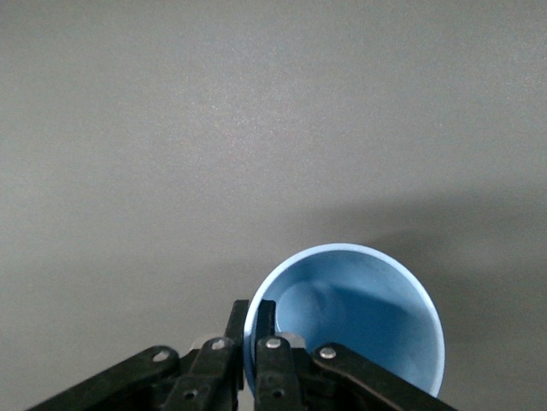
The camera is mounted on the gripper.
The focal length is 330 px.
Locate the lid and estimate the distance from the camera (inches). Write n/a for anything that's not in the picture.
n/a
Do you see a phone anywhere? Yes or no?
No.
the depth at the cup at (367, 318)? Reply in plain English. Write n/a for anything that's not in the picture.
Along the camera's viewing axis, the cup at (367, 318) is 7.1 inches out.
